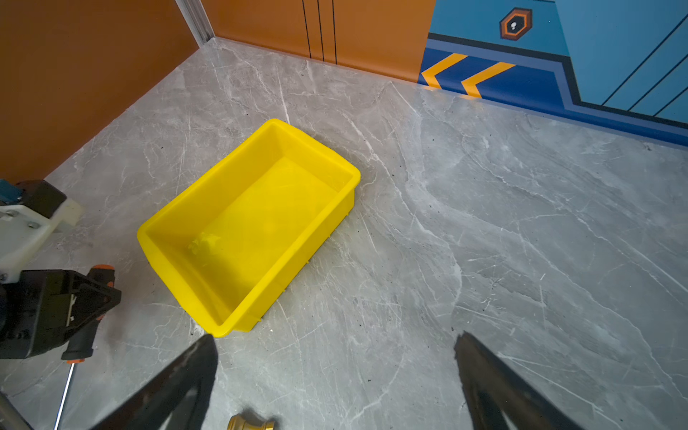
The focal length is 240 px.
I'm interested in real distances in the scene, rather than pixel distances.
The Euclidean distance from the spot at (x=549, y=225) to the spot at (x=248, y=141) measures forty-five centimetres.
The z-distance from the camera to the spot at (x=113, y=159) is forty-seven centimetres.
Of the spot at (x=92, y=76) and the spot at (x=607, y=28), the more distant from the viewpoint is the spot at (x=92, y=76).
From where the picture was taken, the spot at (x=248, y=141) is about thirty-six centimetres away.
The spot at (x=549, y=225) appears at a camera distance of thirty-four centimetres.
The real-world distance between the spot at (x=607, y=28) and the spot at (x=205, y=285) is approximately sixty-seven centimetres.
